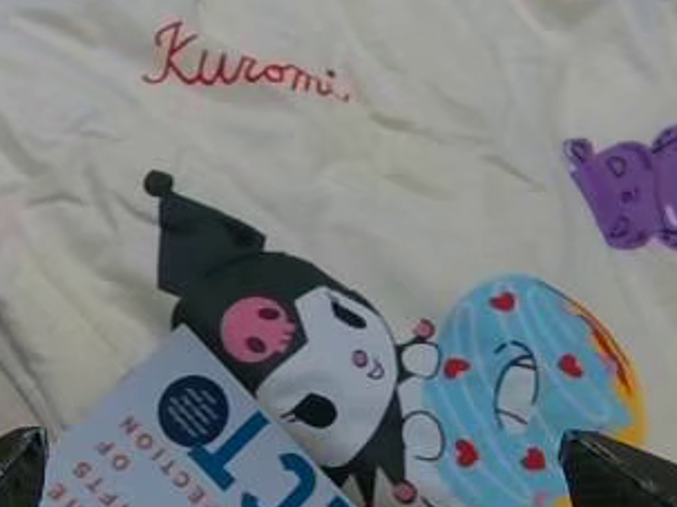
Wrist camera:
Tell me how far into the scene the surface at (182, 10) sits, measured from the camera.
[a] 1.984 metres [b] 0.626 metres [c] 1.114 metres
b
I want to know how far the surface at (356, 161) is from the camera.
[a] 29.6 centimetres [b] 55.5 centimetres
b
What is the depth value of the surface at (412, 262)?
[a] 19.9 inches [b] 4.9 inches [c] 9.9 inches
a
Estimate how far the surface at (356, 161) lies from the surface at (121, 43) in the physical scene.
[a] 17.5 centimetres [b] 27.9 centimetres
a
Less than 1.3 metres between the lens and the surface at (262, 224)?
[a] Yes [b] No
a
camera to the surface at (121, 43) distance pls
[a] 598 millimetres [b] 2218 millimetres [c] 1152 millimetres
a
